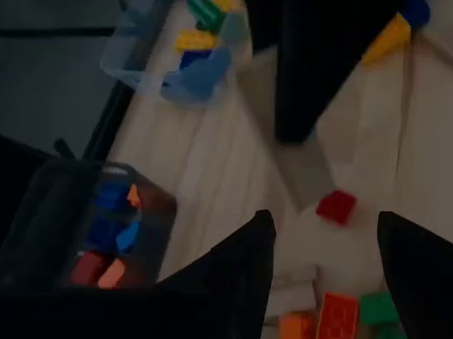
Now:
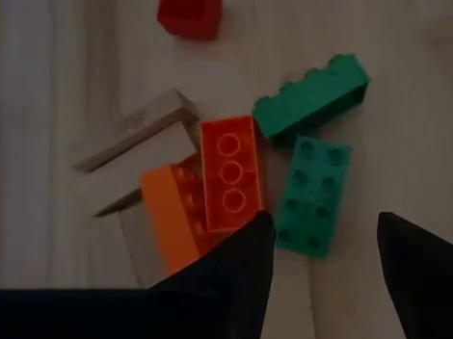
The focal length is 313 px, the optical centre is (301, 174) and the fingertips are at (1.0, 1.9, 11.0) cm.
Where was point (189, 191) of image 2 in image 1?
[307, 336]
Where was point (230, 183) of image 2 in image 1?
out of view
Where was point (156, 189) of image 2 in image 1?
[288, 328]
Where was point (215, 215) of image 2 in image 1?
out of view
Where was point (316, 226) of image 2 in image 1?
out of view
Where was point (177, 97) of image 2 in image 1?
[315, 270]
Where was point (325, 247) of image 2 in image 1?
out of view
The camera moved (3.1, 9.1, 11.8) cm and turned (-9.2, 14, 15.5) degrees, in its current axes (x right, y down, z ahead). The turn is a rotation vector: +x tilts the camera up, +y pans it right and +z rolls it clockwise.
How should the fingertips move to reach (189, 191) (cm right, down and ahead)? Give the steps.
Match in image 1: (307, 336)
Lens distortion: small
Corrected for the turn = (307, 336) rotated by (9.2, -14, -15.5) degrees = (267, 281)
Disparity in y = 281 - 191 = 90 px
Pixels from centre = 281 - 174 = 107 px
Depth = (focal length × move down - pixels from centre × move ahead) / disparity = (313 × 9.1 - 107 × 11.8) / 90 = (2848.3 - 1262.6) / 90 = 1585.7 / 90 = 17.6 cm
Right of the camera = (x - centre x) × depth / focal length = (189 - 301) × 17.6 / 313 = -6.3 cm
Down from the camera = (y - centre y) × depth / focal length = (191 - 174) × 17.6 / 313 = 1.0 cm
From the fingertips = (right, down, depth) - fingertips = (-6.3, 1.0, 17.6) - (1.0, 1.9, 11.0) = (-7.3, -0.9, 6.6) cm
Between the fingers? no
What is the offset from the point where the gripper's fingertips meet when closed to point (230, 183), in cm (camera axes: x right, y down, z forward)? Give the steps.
Match in image 1: out of view, so can't triangulate
Depth ≈ 17.4 cm
Right of the camera = (x - centre x) × depth / focal length = (230 - 301) × 17.4 / 313 = -3.9 cm
Down from the camera = (y - centre y) × depth / focal length = (183 - 174) × 17.4 / 313 = 0.5 cm
From the fingertips = (right, down, depth) - fingertips = (-3.9, 0.5, 17.4) - (1.0, 1.9, 11.0) = (-4.9, -1.4, 6.4) cm
Between the fingers? no
